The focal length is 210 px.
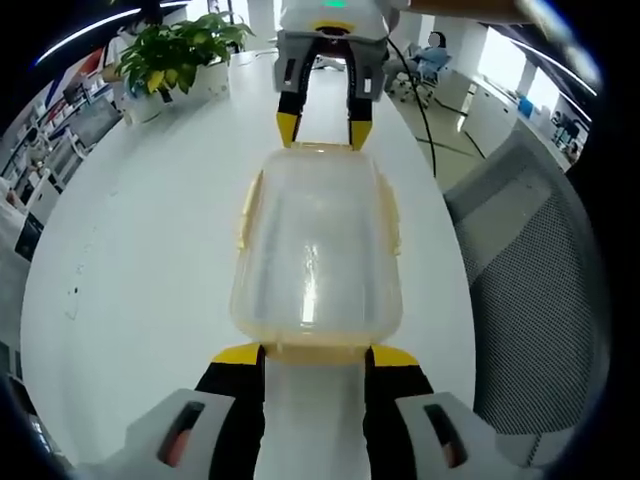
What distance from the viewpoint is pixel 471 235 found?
24.1 cm

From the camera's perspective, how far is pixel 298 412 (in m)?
0.14

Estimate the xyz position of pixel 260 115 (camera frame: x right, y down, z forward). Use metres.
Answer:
(-0.122, -0.283, 0.379)

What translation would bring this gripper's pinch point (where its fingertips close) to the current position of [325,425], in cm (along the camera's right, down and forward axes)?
(1.0, 10.6, 1.3)

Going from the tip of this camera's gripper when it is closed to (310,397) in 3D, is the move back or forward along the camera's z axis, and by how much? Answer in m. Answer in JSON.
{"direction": "forward", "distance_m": 0.027}

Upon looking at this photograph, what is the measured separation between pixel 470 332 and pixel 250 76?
0.95 m

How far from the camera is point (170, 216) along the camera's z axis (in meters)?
0.25

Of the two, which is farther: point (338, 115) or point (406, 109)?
point (406, 109)

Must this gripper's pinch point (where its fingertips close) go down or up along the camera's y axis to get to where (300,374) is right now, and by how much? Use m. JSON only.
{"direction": "down", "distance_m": 0.061}

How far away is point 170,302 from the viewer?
18.9 centimetres

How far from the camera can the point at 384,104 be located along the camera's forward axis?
425mm

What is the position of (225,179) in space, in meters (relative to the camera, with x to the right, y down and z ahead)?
(-0.134, -0.099, 0.278)

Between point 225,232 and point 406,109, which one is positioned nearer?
point 225,232

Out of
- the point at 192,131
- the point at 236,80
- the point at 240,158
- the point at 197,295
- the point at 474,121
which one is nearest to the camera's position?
the point at 197,295

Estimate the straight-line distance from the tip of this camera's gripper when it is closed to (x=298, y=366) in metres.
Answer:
0.07

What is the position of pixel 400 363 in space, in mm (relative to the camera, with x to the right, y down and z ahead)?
(38, 54, 82)

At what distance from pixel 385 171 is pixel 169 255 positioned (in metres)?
0.32

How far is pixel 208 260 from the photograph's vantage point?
21.5 cm

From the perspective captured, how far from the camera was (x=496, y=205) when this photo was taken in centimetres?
20.0

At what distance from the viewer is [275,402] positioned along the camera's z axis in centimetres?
14.8

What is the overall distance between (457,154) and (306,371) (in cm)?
243.2

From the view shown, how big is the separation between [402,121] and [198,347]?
20.86 inches

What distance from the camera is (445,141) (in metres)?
1.84

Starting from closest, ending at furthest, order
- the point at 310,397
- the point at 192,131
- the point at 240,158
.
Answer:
the point at 310,397 → the point at 240,158 → the point at 192,131

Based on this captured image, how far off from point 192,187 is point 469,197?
0.41 meters

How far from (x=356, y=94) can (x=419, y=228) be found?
0.560ft
